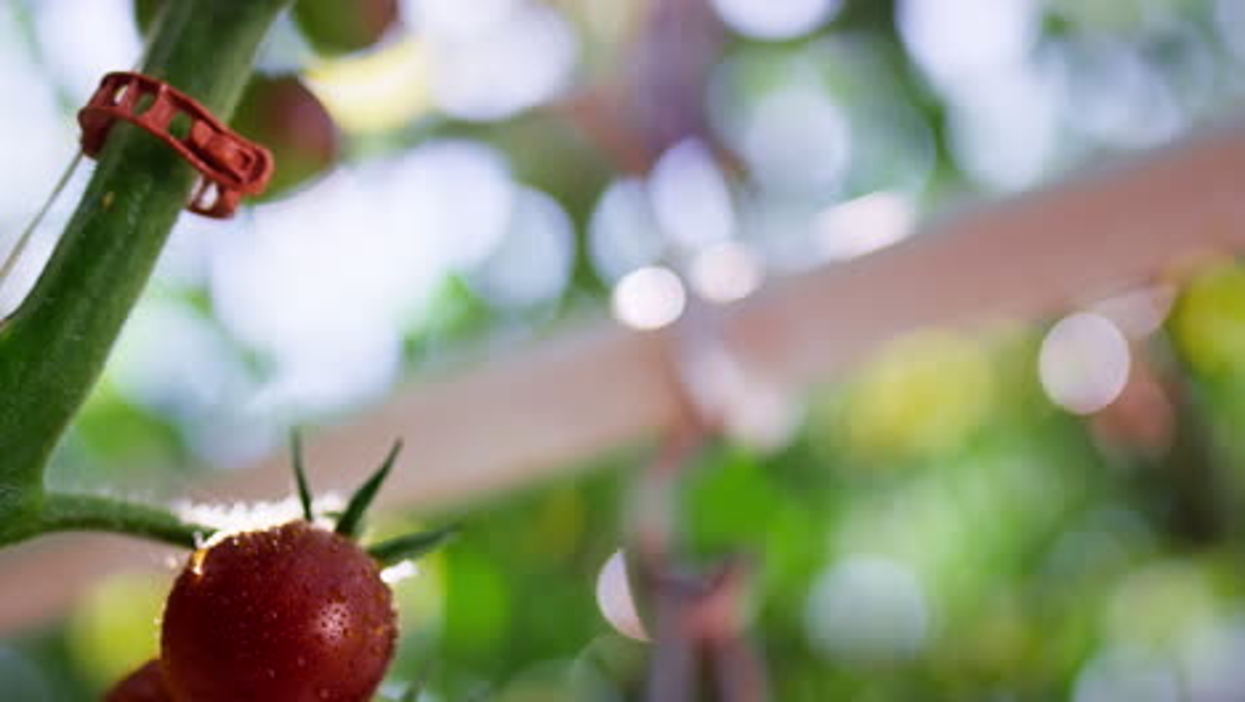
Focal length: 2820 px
Question: What's the range from the camera to the red plastic plant clip in m?
Answer: 0.367 m

Question: Point column 376, row 19 or point column 182, row 187: which one is nearer the camera?
Answer: Point column 182, row 187

Question: How long would a straight line from the red plastic plant clip at column 182, row 134 to point column 67, row 315 be in m?
Answer: 0.028 m

Question: I'd like to know the distance between point column 182, row 187 and point column 142, row 115. Report lengths in m.
Answer: 0.011 m

Question: What's the depth to point column 67, row 315 in m?
Answer: 0.361 m

Question: Give me the range from the camera to point column 142, row 115. Report lengths in m.
Answer: 0.362 m

